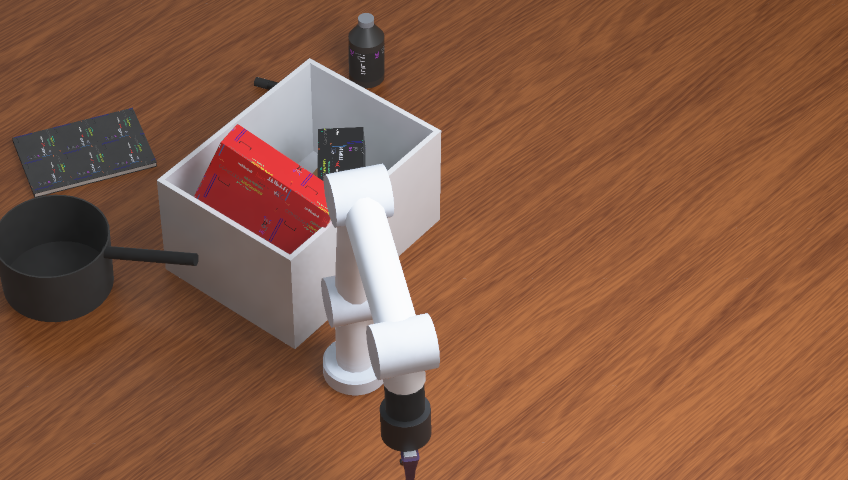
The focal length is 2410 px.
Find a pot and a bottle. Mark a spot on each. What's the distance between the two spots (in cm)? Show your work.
Pot: pixel (63, 258), depth ≈ 426.6 cm
Bottle: pixel (366, 53), depth ≈ 452.4 cm
Difference across the image ≈ 65.3 cm
Depth difference = 452.4 − 426.6 = 25.8 cm
Distance = √(difference across the image² + depth difference²) = √(65.3² + 25.8²) = 70.2 cm
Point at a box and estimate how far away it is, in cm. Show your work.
Location: (264, 191)
Edges: (213, 158), (326, 226)
Apparent size = √((326 − 213)² + (226 − 158)²) = 132 px
Real size ≈ 22.3 cm
Depth = focal length × real size ÷ apparent size = 2410 × 22.3 ÷ 132 = 407.1 cm
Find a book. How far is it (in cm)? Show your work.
Location: (84, 152)
Edges: (23, 167), (145, 136)
Apparent size = √((145 − 23)² + (167 − 136)²) = 126 px
Real size ≈ 23.2 cm
Depth = focal length × real size ÷ apparent size = 2410 × 23.2 ÷ 126 = 443.7 cm
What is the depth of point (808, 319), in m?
4.18
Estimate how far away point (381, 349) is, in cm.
353.6
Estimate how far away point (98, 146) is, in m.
4.46
